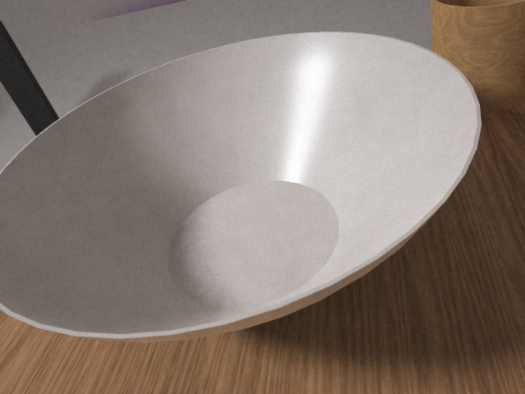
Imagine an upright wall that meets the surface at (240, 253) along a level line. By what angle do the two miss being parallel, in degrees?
90 degrees.
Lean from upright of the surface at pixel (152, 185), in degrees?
44 degrees.
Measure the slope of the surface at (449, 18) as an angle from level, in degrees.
89 degrees.
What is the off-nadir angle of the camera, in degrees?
53 degrees.
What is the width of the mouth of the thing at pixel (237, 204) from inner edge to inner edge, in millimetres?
254 mm.
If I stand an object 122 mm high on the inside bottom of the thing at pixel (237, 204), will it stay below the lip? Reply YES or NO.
NO.
